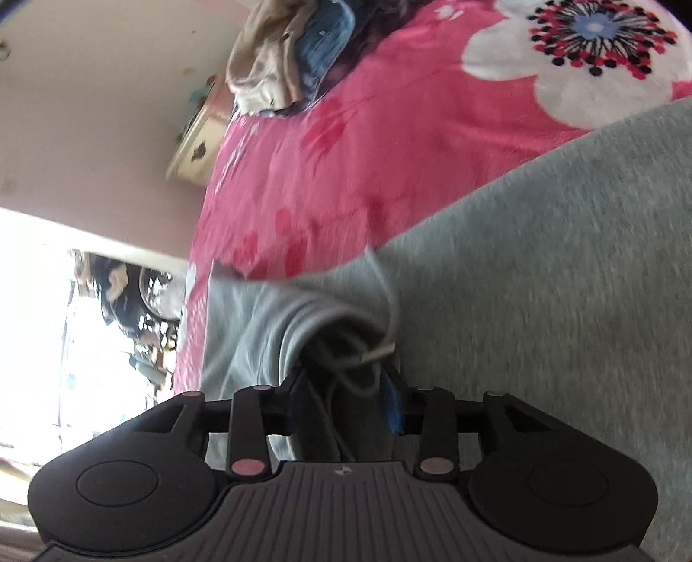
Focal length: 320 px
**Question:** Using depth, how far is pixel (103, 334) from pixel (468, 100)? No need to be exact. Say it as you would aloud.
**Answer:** Two hundred eighty-eight centimetres.

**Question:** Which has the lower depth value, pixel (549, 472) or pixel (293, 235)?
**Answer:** Pixel (549, 472).

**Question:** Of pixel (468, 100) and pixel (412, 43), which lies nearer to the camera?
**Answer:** Pixel (468, 100).

